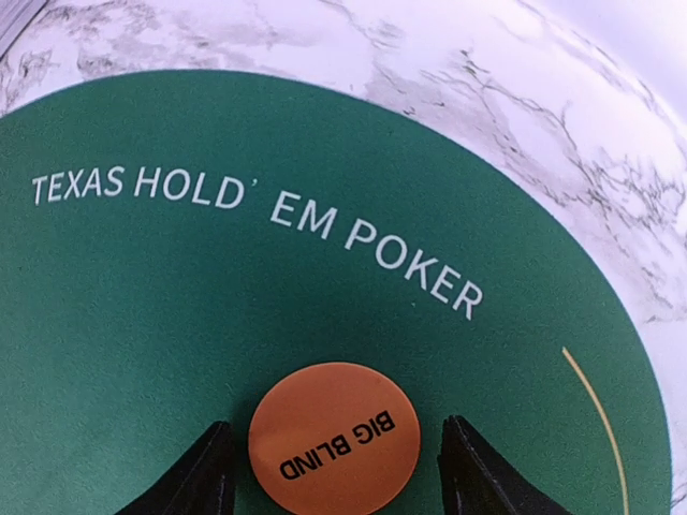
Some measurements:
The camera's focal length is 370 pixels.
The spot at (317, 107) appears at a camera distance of 0.122 m.
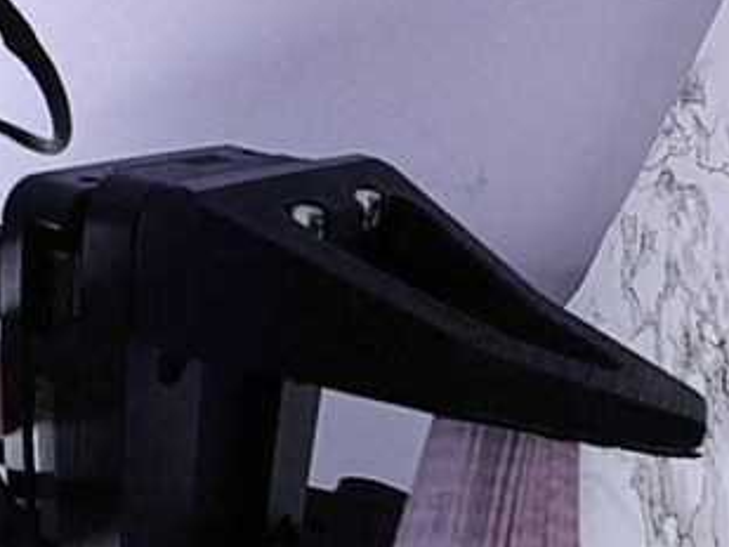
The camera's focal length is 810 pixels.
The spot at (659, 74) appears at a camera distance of 0.493 m.
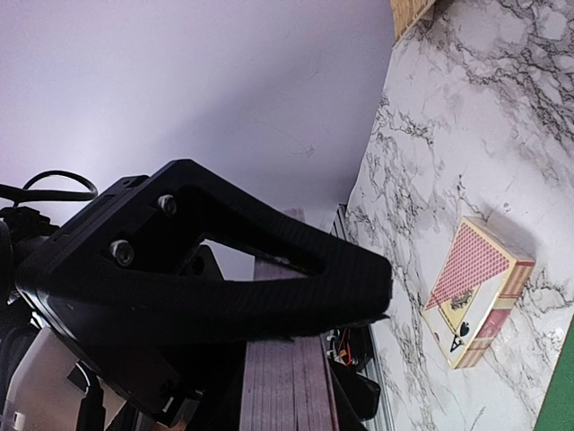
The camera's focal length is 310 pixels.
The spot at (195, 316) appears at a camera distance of 0.065 m.
